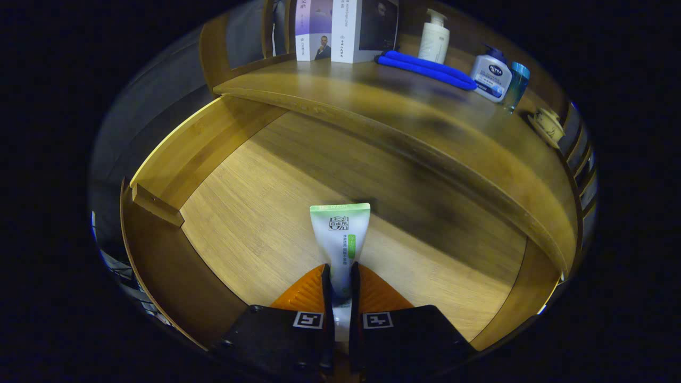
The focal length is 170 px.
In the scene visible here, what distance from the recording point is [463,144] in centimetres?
7.5

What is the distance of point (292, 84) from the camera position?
0.11 meters

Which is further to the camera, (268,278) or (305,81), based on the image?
(268,278)

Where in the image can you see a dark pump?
(495,53)

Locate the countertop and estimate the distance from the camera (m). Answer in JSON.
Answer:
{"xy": [383, 122], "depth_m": 0.080}

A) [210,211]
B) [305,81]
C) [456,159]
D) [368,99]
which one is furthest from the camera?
[210,211]

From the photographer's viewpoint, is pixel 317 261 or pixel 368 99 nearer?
pixel 368 99

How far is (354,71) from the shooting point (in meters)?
0.14

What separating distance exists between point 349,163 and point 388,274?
148 mm

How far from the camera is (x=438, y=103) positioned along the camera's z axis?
0.10m

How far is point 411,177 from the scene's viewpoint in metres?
0.20

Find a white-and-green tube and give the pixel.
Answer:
(341, 242)

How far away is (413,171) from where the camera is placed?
20.3 centimetres

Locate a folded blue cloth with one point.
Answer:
(425, 69)

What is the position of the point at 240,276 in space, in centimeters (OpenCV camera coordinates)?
(-10.4, 8.8, 13.4)

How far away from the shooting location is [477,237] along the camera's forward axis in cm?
16.0

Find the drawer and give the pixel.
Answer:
(159, 175)

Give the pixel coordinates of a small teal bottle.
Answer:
(516,82)

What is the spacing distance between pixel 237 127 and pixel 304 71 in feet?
0.44

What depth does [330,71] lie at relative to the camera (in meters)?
0.13

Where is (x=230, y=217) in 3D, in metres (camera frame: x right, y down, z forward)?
(-0.128, 0.024, 0.164)

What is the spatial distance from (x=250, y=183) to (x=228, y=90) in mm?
142

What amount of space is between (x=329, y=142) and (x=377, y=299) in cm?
21.0
